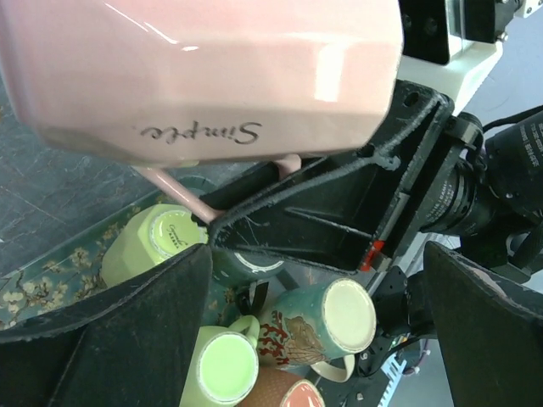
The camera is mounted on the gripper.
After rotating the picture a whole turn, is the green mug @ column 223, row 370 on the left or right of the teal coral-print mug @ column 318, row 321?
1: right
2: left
2: left
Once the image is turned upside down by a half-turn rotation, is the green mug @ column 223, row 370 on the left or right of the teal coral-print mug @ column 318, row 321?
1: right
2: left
1: right
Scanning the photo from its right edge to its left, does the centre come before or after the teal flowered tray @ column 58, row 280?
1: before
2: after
1: before
